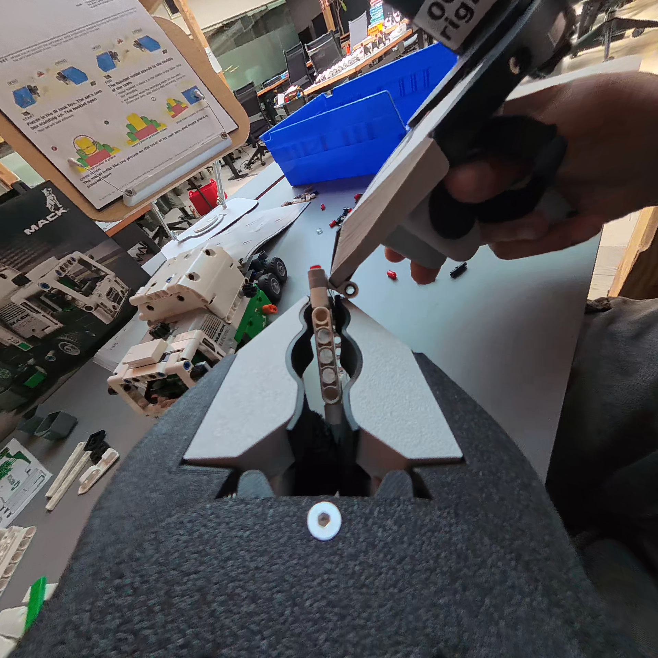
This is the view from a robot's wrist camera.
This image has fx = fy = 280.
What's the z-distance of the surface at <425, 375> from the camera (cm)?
8.7 cm
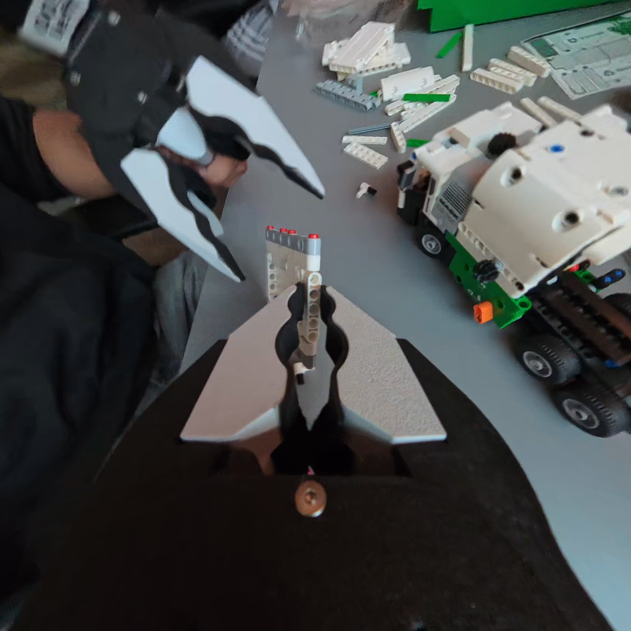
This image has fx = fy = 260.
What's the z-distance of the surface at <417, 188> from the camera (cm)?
20.1 cm
